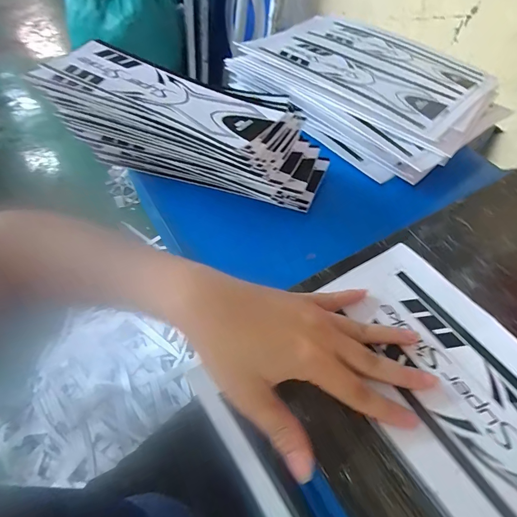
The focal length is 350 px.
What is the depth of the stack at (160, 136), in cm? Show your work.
Edge pixels: (26, 75), (327, 170)
Physical size: about 35.5 cm
Apparent size = sqrt((327 - 26)^2 + (170 - 75)^2) = 316 px
Distance = focal length * physical size / apparent size = 350 * 35.5 / 316 = 39.3 cm
